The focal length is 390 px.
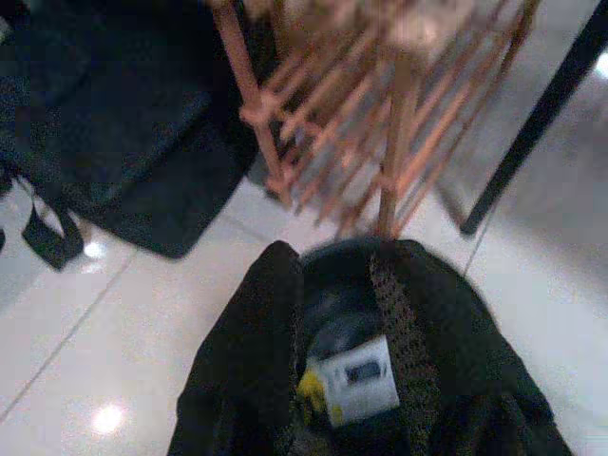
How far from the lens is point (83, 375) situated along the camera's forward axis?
1.980 ft

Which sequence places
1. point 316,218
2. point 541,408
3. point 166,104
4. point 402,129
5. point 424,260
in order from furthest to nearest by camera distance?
point 316,218 → point 166,104 → point 402,129 → point 424,260 → point 541,408

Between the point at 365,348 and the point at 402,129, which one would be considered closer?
the point at 402,129

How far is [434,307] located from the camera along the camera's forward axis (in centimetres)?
7.0

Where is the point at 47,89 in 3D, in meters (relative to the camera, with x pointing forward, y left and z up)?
(0.533, 0.366, 0.191)

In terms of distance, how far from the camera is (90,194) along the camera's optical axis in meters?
0.463

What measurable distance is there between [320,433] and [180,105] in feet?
1.505

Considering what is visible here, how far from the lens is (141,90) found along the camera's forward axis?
50.7 cm

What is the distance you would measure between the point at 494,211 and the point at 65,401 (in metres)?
0.751

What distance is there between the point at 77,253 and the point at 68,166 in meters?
0.266

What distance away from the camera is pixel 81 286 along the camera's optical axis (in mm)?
657

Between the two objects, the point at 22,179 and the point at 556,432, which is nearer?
the point at 556,432

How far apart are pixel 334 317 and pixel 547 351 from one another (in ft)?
1.009

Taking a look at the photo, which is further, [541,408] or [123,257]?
[123,257]

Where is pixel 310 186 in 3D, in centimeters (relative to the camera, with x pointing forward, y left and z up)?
(63.5, -0.2, 6.5)

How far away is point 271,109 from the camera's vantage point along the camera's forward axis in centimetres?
45.7

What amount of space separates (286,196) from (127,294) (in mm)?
315

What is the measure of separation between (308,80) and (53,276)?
1.816ft

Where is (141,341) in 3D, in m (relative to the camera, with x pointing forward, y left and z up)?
(0.615, 0.271, -0.186)

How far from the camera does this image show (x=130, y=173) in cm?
46.8

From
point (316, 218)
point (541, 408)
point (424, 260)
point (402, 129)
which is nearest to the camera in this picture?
point (541, 408)

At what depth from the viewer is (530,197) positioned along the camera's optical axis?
637 mm

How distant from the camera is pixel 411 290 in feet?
0.250
